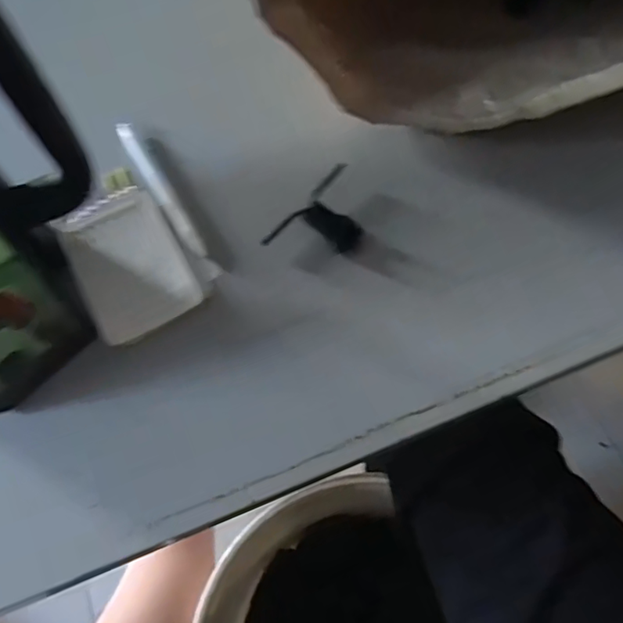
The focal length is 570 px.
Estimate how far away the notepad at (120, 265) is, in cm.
39.3
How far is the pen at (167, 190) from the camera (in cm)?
42.1
